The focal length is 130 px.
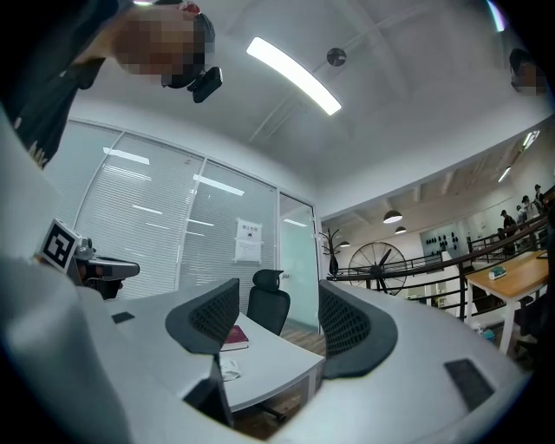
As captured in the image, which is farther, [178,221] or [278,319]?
[178,221]

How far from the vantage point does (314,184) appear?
2.76 meters

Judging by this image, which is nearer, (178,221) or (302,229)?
(178,221)

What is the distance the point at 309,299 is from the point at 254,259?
120.8 cm

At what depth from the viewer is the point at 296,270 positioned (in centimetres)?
181.4

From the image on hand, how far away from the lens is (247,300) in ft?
3.98

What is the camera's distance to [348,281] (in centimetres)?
161.8

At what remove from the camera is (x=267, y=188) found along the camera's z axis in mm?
1878

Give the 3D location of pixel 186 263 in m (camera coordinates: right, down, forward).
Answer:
(-0.815, 0.407, 0.988)

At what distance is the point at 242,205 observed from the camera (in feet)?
5.03

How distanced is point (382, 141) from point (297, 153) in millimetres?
1692

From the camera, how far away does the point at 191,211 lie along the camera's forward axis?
1148 millimetres

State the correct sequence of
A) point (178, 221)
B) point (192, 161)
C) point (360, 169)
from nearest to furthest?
point (178, 221), point (192, 161), point (360, 169)

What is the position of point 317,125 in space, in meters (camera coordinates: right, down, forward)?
(0.739, -1.725, 2.126)

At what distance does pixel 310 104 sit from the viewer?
1.77 m

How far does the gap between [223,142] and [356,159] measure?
2.29 metres

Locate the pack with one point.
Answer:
(229, 371)

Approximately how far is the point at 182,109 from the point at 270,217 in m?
2.02
